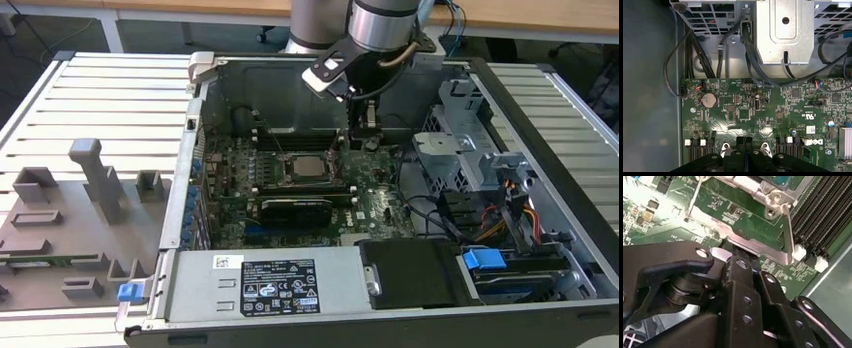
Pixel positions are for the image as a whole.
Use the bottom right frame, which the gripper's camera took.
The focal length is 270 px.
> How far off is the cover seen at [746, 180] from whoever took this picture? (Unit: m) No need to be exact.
The camera is 0.18 metres from the cover seen at [746, 180].
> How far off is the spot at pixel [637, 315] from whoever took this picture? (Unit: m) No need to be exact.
The camera is 0.09 metres from the spot at pixel [637, 315].
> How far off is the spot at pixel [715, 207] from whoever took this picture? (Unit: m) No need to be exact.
The camera is 0.19 metres from the spot at pixel [715, 207].
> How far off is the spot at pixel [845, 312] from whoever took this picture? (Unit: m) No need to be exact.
The camera is 0.18 metres from the spot at pixel [845, 312].
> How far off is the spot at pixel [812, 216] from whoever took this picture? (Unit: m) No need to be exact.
The camera is 0.20 metres from the spot at pixel [812, 216].
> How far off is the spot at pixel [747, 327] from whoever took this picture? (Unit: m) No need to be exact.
The camera is 0.08 metres from the spot at pixel [747, 327].
